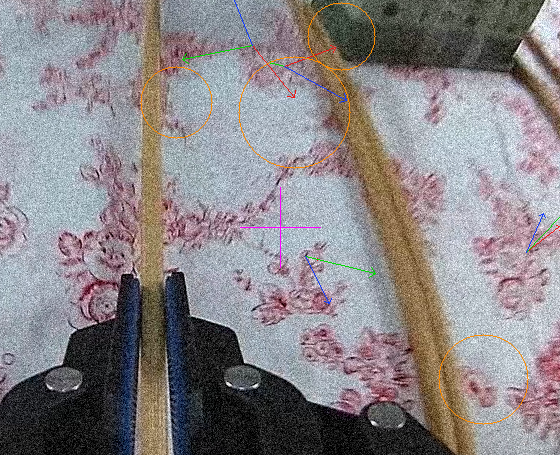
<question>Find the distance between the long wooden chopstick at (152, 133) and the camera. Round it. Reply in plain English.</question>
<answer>The long wooden chopstick at (152, 133) sits about 16 cm away.</answer>
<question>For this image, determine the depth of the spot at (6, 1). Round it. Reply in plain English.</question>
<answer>19 cm.</answer>
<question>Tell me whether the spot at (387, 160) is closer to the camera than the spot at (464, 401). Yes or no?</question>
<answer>No.</answer>
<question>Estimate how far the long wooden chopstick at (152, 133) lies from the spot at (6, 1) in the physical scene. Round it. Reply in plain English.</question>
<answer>Around 13 cm, point to point.</answer>
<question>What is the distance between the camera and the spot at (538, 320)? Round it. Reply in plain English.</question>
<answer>That's 16 cm.</answer>
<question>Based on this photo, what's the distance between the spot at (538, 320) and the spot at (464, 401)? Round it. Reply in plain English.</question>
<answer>Roughly 5 cm in a straight line.</answer>
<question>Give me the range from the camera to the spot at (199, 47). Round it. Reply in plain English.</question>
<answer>I'd say 20 cm.</answer>
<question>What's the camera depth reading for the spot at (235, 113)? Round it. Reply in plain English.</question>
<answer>Around 18 cm.</answer>
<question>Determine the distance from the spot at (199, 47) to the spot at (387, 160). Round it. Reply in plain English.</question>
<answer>Roughly 10 cm.</answer>
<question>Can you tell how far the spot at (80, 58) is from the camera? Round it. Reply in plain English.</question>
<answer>Maybe 18 cm.</answer>
